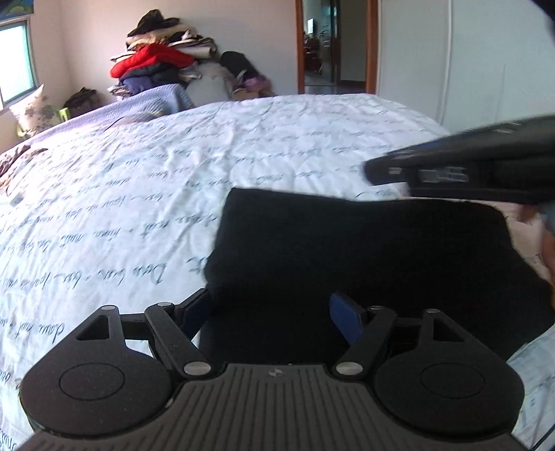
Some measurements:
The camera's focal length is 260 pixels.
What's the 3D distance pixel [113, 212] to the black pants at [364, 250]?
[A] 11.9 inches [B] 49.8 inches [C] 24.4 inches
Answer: A
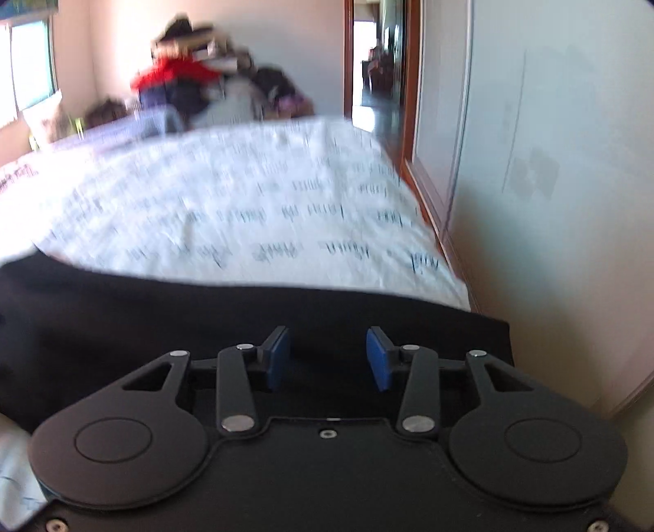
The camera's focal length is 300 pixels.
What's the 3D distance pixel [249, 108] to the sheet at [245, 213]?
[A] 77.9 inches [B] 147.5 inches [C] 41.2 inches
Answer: A
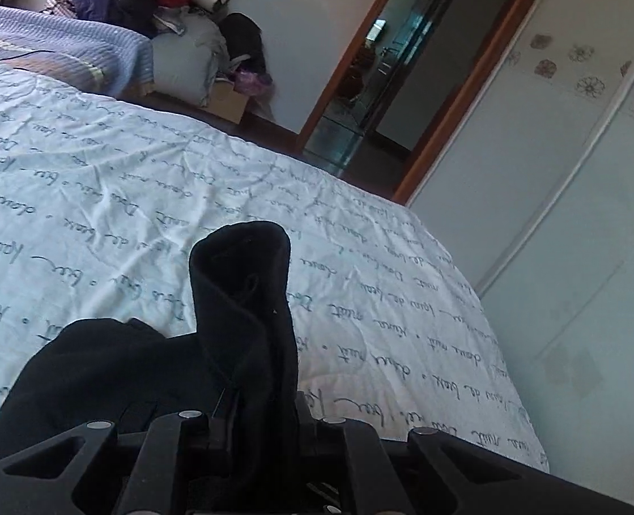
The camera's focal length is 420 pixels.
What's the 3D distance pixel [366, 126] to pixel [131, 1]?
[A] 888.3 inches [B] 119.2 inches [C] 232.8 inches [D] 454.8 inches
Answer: B
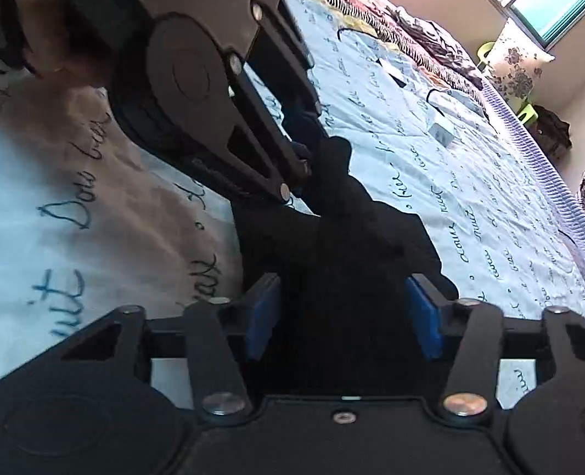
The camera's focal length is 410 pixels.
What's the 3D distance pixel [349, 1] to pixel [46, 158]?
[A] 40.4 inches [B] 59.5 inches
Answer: A
